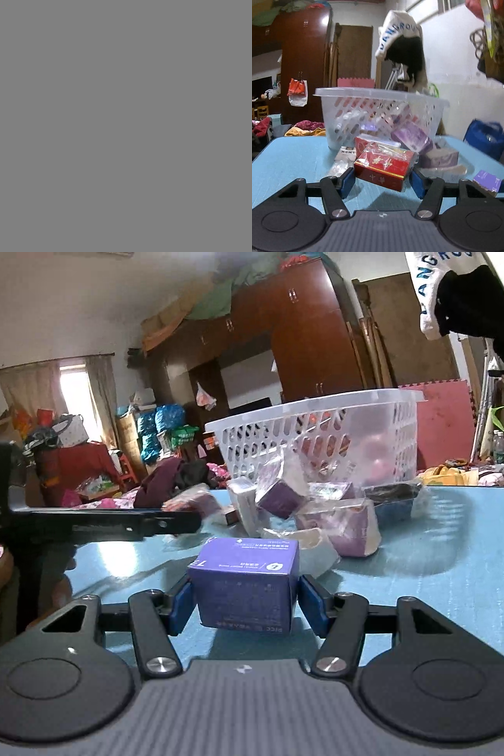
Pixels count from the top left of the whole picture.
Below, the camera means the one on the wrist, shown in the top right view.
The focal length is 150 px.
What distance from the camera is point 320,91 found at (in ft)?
0.818

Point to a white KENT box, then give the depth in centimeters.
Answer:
[348,152], 26.2 centimeters

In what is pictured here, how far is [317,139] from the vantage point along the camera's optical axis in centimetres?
34.2

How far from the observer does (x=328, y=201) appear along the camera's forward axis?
0.225 feet

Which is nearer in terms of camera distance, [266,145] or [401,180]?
[401,180]

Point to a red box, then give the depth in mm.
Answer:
(384,167), 137 mm

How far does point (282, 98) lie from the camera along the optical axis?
2.032m

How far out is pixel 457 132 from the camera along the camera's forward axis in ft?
3.046

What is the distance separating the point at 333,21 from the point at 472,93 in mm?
2914

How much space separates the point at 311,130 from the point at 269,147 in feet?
3.009

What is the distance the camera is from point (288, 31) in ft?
5.630

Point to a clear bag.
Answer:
(338, 168)

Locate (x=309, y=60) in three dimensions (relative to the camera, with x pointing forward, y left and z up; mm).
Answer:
(1995, 1111, 1087)

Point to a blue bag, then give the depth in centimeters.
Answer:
(486, 139), 56.2 centimeters

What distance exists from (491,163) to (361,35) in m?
3.032

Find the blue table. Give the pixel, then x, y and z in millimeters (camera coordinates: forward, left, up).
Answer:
[284, 160], at (230, 180, -63)

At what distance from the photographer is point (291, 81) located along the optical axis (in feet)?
6.482

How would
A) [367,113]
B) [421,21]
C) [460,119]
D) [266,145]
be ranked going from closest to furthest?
[367,113] → [266,145] → [460,119] → [421,21]

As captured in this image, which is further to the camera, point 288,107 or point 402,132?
point 288,107

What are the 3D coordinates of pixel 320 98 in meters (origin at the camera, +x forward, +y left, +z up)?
(2.214, 0.942, 0.467)

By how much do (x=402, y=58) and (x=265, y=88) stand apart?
2523 mm

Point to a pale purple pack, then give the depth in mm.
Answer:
(439, 158), 229 mm

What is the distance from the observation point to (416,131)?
0.753 feet
